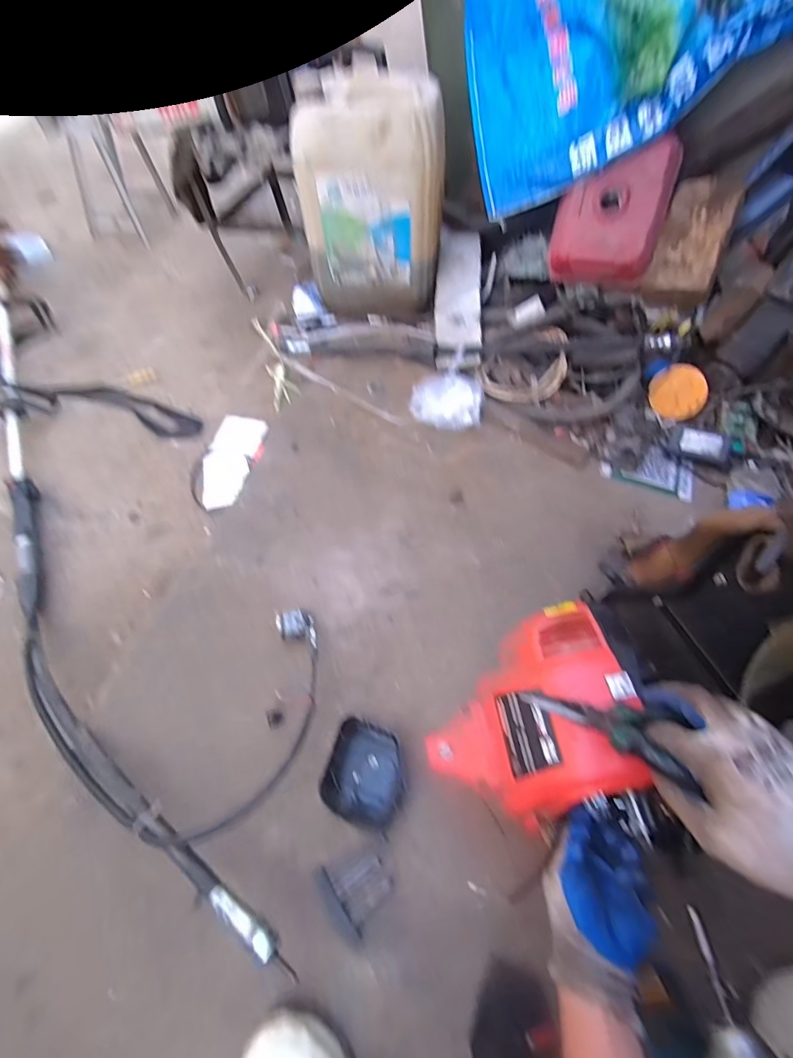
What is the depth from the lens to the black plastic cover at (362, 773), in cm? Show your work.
Edges: (384, 729), (350, 823)
Actual size across the view ~ 13.6 cm
Apparent size = sqrt((384 - 350)**2 + (823 - 729)**2) = 100 px
Focal length ~ 460 px
Distance = focal length * actual size / apparent size = 460 * 13.6 / 100 = 62.6 cm
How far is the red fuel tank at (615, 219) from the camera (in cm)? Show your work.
Edges: (671, 132), (623, 288)
Actual size across the view ~ 30.6 cm
Apparent size = sqrt((671 - 623)**2 + (288 - 132)**2) = 163 px
Distance = focal length * actual size / apparent size = 460 * 30.6 / 163 = 86.4 cm
